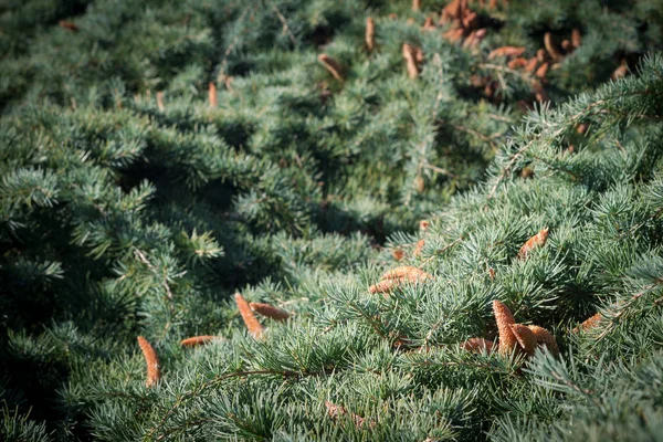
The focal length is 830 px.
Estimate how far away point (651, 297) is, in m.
0.746
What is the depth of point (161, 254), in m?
1.094
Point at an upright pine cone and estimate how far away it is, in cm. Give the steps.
Position in the image: (505, 327)
Edges: (498, 301), (509, 354)
Apparent size = sqrt((509 - 498)^2 + (354 - 301)^2) = 54 px
Real size: about 5.0 cm
Distance = focal length * real size / apparent size = 830 * 5.0 / 54 = 76.9 cm
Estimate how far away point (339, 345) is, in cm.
81.6
